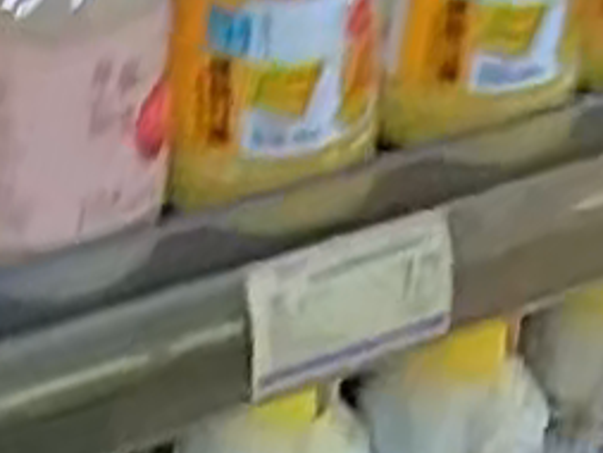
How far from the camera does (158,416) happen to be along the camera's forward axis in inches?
18.03

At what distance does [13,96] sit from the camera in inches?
16.20

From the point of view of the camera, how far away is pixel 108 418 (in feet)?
1.48

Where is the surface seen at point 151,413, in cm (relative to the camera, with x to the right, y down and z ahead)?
(-4.1, 5.1, 45.4)

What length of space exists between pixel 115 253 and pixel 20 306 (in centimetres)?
2.9

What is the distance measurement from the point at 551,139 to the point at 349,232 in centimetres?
8.2

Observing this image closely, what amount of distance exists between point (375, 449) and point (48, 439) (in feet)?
0.55

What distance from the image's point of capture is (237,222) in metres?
0.46

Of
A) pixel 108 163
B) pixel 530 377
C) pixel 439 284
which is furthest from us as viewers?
pixel 530 377

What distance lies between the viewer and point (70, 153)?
42.2 cm

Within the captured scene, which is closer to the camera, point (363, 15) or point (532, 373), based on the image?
point (363, 15)

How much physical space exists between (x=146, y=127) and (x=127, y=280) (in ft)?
0.14

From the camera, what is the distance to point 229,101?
0.46 metres

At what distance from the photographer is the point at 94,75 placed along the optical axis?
41.1 centimetres

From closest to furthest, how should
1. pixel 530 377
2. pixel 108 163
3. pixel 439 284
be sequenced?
pixel 108 163 < pixel 439 284 < pixel 530 377

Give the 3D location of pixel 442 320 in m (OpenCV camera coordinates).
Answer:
(0.040, 0.027, 0.491)

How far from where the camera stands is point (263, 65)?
1.493 feet

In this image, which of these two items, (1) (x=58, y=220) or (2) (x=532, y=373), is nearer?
(1) (x=58, y=220)

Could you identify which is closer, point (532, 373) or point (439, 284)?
point (439, 284)

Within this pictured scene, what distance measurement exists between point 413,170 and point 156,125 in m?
0.08

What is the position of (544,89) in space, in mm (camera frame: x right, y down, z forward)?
(73, -42, 511)

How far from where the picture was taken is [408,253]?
478mm
